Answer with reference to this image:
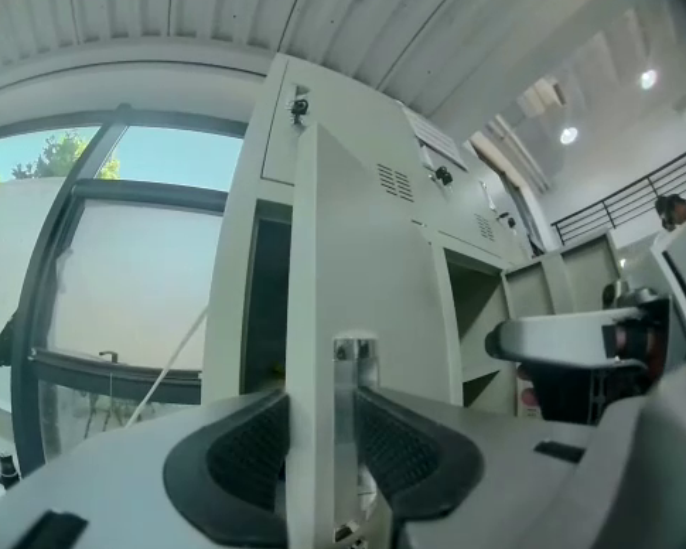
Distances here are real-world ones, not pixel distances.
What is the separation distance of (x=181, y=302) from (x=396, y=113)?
0.978m

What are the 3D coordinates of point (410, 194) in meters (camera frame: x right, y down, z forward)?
(0.117, -0.137, 0.353)

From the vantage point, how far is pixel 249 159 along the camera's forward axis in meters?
0.226

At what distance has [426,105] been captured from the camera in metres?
1.427

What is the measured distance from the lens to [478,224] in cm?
46.1

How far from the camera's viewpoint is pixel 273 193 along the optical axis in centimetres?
22.5

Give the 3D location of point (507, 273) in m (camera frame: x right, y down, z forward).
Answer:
(0.389, -0.007, 0.447)

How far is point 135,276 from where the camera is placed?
2.136 ft

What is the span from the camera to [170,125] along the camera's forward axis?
3.123ft

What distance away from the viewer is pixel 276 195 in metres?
0.225

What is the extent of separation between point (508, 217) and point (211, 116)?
5.391 feet

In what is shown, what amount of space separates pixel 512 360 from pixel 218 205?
1.129 meters

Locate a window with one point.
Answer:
(111,273)

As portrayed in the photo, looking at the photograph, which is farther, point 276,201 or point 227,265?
point 276,201

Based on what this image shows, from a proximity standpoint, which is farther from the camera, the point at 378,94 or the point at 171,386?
the point at 171,386

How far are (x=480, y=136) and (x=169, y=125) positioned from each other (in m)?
5.022

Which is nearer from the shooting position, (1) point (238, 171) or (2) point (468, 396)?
(1) point (238, 171)

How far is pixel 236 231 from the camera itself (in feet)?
0.624
